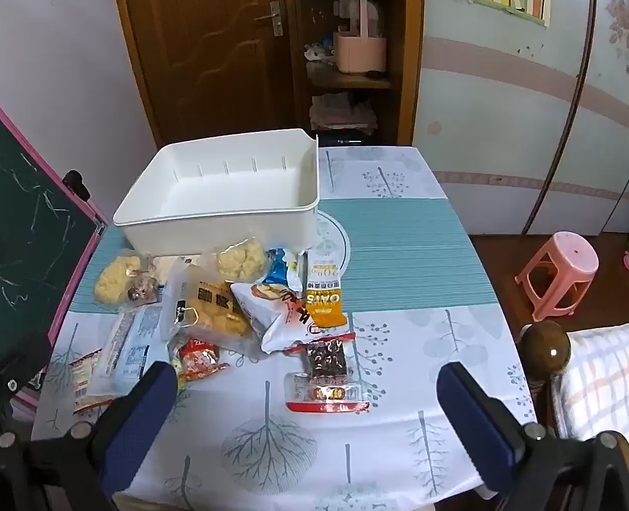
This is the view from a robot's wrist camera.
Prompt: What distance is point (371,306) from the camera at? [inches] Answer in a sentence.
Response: Point (371,306) appears at a camera distance of 14.8 inches.

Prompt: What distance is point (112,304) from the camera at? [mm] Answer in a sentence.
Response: From the viewpoint of this photo, point (112,304) is 387 millimetres away.

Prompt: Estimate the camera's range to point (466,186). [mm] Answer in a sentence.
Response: From the lens, point (466,186) is about 1173 millimetres away.

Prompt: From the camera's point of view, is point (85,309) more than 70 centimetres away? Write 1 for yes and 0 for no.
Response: 0

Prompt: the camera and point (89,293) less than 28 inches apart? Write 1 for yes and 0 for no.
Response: 1

